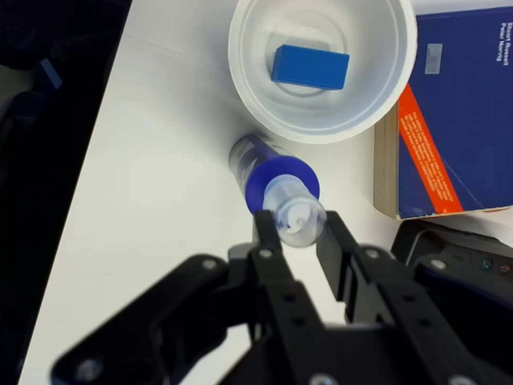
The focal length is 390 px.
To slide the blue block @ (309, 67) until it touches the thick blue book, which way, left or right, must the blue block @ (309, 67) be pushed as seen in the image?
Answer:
right
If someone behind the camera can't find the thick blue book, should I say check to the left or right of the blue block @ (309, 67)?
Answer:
right
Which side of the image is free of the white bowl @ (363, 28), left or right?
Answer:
left
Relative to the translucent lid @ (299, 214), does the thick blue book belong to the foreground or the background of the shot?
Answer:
the background
